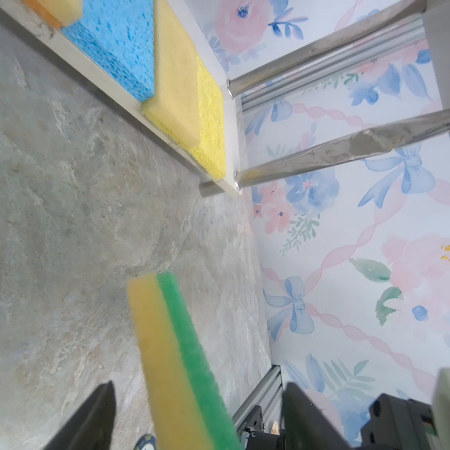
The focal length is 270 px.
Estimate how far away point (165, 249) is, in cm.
34.7
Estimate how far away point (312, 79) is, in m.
0.738
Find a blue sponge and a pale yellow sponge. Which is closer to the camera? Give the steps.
Blue sponge: at (113, 33), depth ≈ 19.1 cm
Pale yellow sponge: at (208, 152), depth ≈ 30.9 cm
Compare the depths: 19.1 < 30.9
Answer: blue sponge
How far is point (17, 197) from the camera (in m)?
0.197
